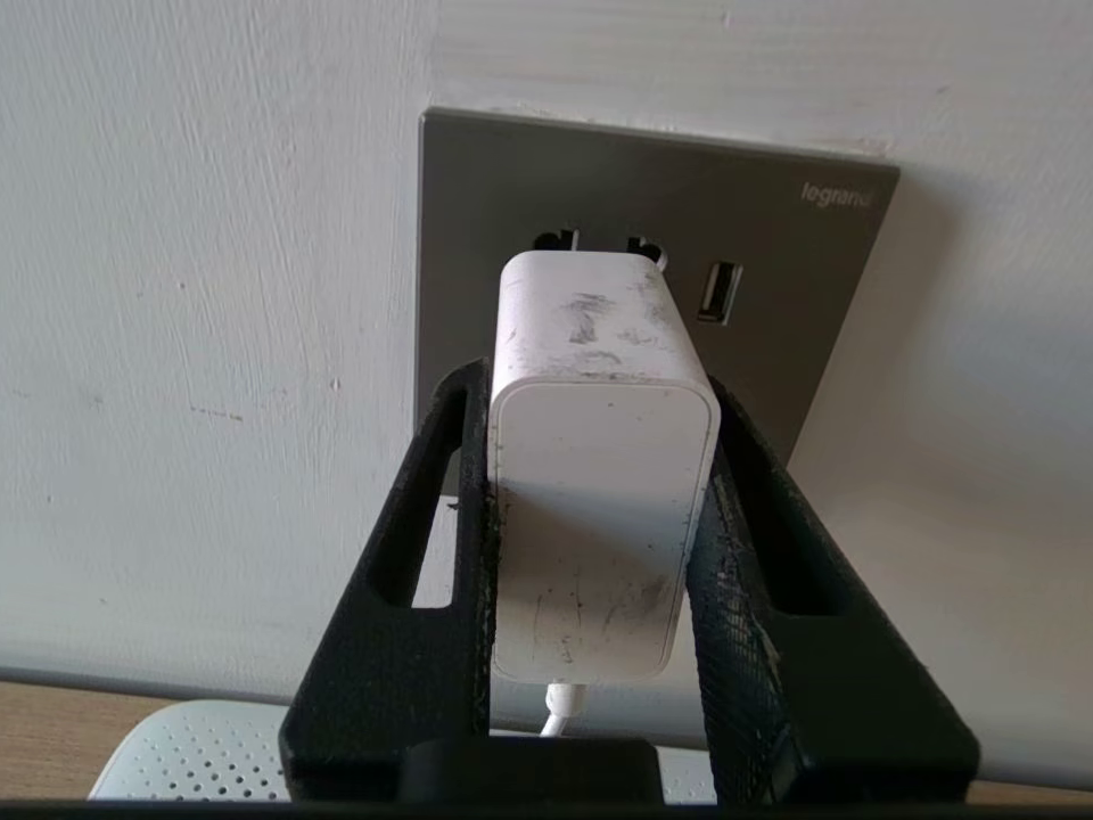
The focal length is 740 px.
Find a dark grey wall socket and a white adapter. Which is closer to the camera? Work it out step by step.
Dark grey wall socket: at (779, 262), depth ≈ 14.3 cm
White adapter: at (600, 514), depth ≈ 9.9 cm
Depths: 9.9 < 14.3
Answer: white adapter
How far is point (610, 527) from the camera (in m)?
0.101
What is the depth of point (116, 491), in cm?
19.4
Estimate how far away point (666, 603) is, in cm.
10.8
